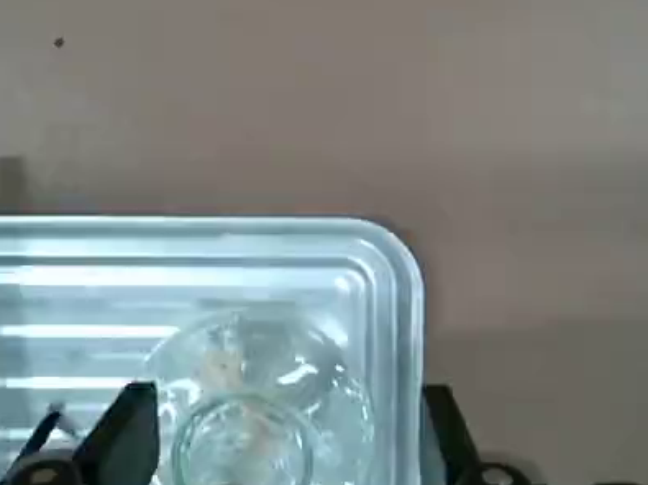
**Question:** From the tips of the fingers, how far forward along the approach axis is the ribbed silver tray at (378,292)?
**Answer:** The ribbed silver tray at (378,292) lies ahead of the gripper tips, along the gripper axis, by 8.1 cm.

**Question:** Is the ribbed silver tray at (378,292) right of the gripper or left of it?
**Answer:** For alignment with the ribbed silver tray at (378,292), the direction of travel is right.

